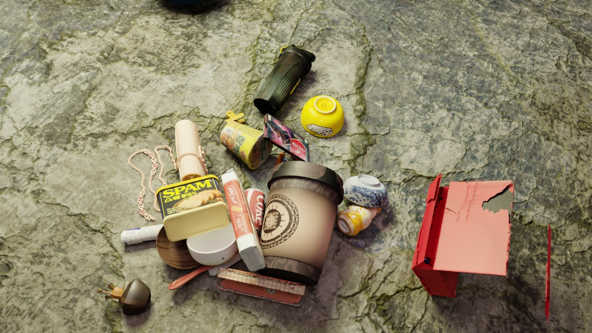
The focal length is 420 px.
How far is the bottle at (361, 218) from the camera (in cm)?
97.7
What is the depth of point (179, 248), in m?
0.907
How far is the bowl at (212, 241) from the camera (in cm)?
88.3
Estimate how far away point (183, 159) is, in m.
0.919
